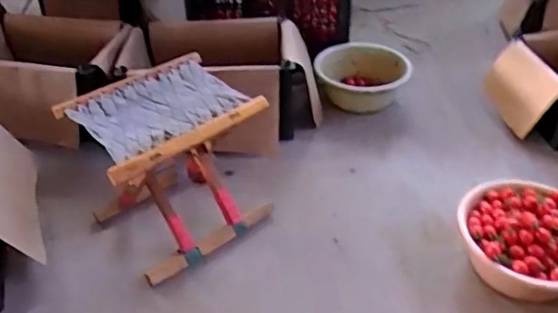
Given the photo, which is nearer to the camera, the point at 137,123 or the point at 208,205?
the point at 137,123

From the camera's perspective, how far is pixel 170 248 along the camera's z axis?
1030 mm

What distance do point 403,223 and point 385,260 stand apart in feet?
0.36

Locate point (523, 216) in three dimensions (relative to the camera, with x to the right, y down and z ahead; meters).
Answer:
(0.430, 0.106, 0.916)

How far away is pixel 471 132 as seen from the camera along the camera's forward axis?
130.5 centimetres

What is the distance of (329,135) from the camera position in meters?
1.32

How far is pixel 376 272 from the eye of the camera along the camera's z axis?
998mm

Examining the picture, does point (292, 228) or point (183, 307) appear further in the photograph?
point (292, 228)

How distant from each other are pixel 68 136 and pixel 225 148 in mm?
384

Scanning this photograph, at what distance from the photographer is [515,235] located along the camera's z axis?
89.3cm

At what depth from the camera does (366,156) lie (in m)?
1.25

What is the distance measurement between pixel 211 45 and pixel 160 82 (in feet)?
1.53

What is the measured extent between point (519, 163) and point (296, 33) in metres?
0.65

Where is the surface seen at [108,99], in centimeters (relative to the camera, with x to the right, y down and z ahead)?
(-30.8, -10.2, 94.0)

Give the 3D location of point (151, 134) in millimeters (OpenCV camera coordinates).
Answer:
(-213, -36, 872)

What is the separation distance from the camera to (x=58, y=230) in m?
1.12

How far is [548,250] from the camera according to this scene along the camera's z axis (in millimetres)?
875

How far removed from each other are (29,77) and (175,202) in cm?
45.3

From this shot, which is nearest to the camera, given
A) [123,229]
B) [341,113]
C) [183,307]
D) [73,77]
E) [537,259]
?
[537,259]

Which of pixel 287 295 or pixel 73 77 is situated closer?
pixel 287 295

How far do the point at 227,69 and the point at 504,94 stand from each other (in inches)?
26.42

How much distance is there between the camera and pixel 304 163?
121.9 cm

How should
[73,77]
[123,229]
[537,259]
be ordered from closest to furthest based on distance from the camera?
[537,259] → [123,229] → [73,77]
